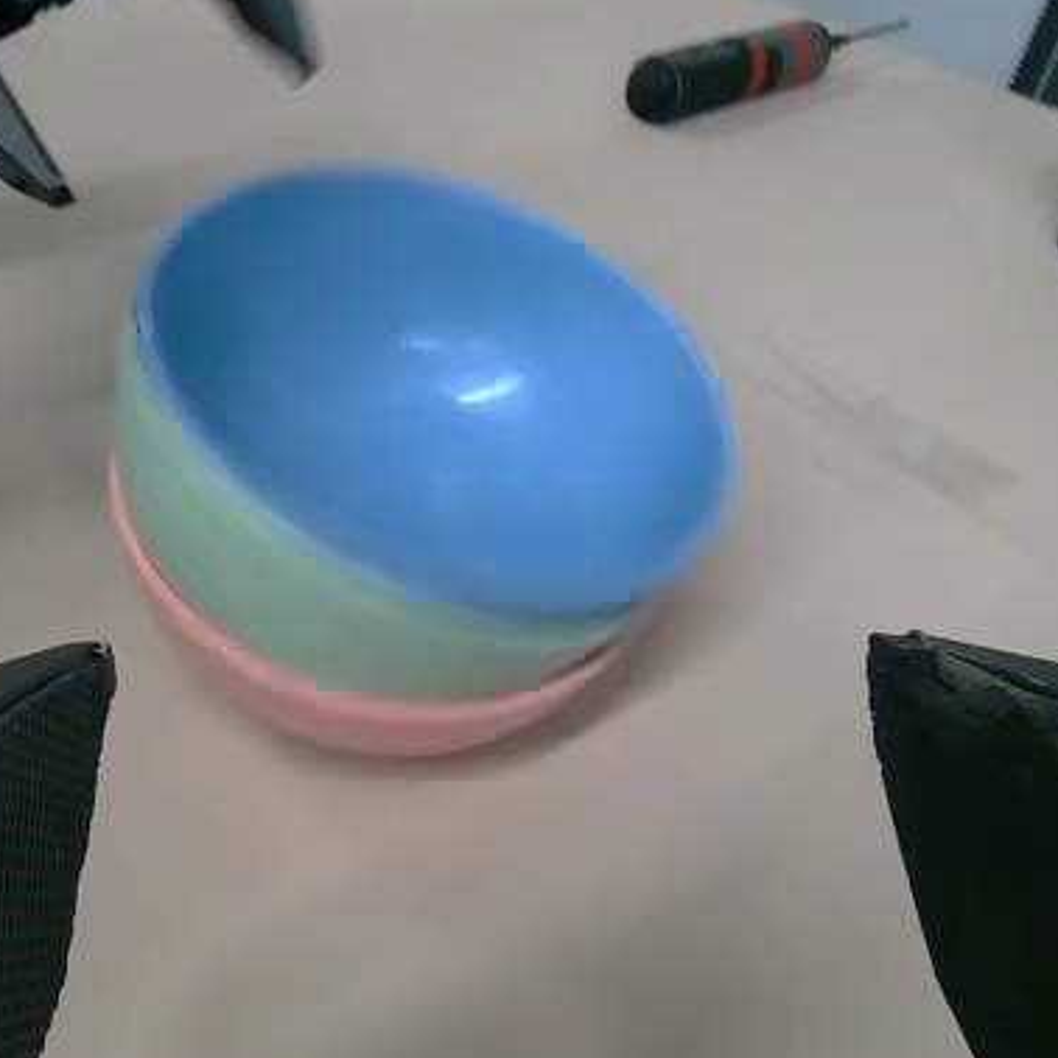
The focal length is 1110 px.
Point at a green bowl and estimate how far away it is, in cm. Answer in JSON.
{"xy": [278, 591], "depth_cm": 21.8}
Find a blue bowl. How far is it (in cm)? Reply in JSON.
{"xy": [410, 359], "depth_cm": 30.9}
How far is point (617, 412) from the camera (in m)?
0.29
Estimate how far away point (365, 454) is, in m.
0.30
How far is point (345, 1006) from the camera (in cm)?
22.2
